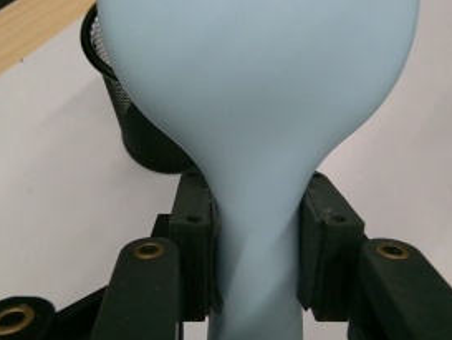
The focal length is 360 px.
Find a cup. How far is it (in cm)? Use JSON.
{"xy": [126, 123], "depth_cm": 23.9}
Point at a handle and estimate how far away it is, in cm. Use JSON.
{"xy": [257, 281], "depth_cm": 8.6}
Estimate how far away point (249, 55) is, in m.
0.074
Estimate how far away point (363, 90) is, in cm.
8.0
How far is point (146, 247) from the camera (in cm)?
7.4
